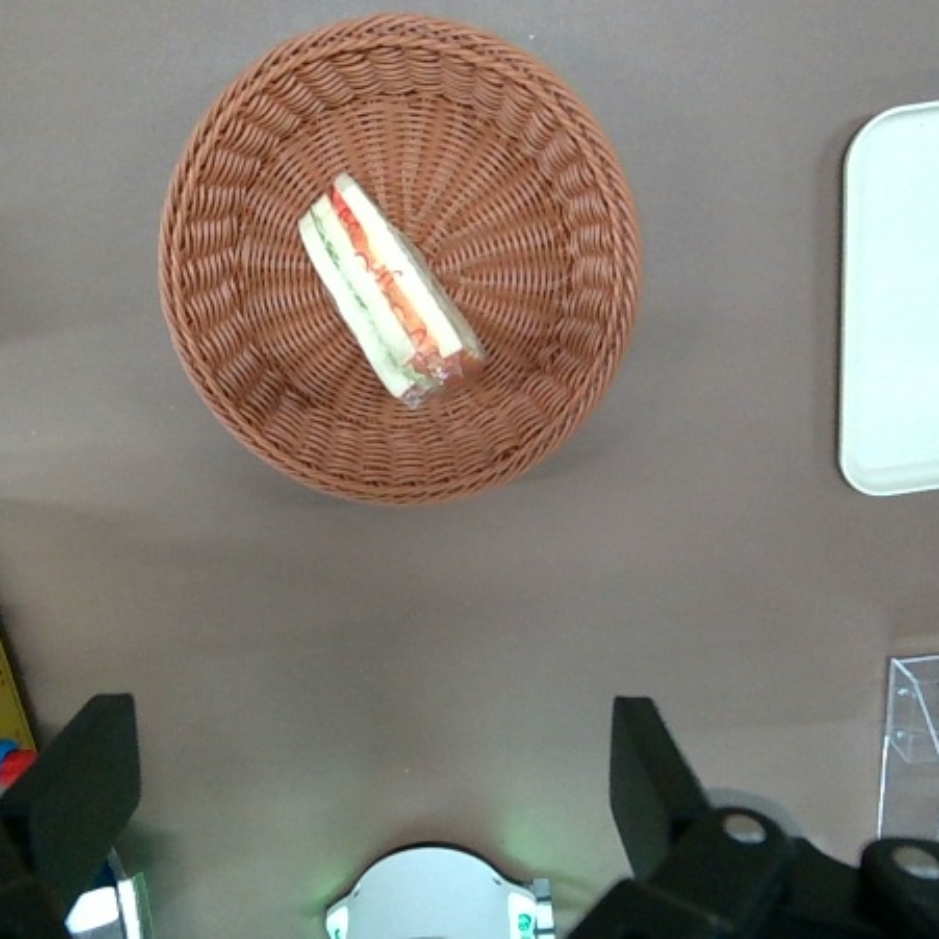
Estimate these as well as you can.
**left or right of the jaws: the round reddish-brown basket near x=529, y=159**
Pretty sure it's right.

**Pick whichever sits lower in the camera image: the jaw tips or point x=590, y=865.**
In the camera image, point x=590, y=865 appears lower than the jaw tips.

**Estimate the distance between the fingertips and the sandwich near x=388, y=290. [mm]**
320 mm away.

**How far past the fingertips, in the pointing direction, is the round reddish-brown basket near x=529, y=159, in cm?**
37.7 cm ahead.

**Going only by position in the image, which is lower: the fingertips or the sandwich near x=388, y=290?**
In the image, the fingertips appear lower than the sandwich near x=388, y=290.

